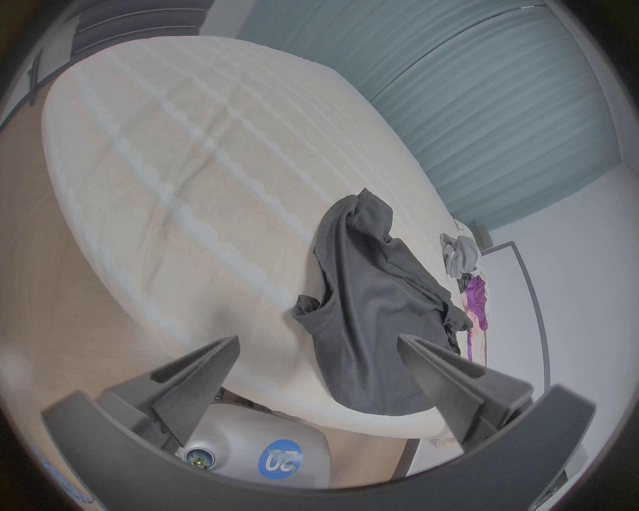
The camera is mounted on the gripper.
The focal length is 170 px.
Of the surface at 250,192 and the surface at 455,324, the camera is farther from the surface at 455,324.
From the lens, the surface at 165,198 is about 11.3 centimeters away.
The image puts the surface at 426,181 at a depth of 93.6 centimeters.
Taking depth into account, the surface at 165,198 and the surface at 467,164 are 187.1 centimeters apart.
The surface at 467,164 lies at roughly 108.9 centimeters from the camera.
The range from the camera to the surface at 234,393 is 10.7 centimeters.
From where the picture was taken, the surface at 371,164 is about 39.4 centimeters away.
